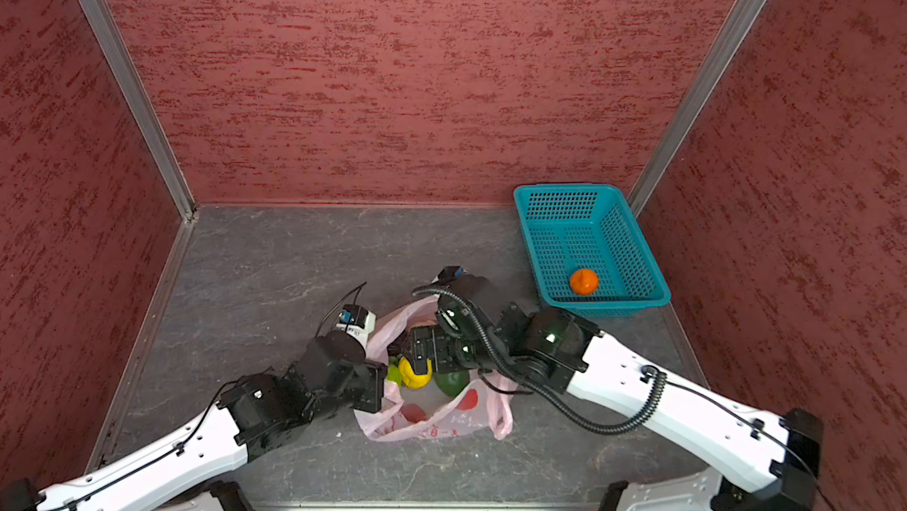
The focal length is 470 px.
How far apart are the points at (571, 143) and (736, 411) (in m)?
0.80
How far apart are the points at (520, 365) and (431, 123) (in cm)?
70.1
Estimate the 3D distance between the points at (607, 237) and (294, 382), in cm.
89.9
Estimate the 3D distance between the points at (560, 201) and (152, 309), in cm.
102.3
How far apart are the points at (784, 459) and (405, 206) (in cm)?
95.2
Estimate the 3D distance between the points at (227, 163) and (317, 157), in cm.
23.1
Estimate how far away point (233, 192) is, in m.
1.24
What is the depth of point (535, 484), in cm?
81.5
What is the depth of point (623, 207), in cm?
111.2
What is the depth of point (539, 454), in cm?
84.6
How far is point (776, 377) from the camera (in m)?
0.81
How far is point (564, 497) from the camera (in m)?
0.80
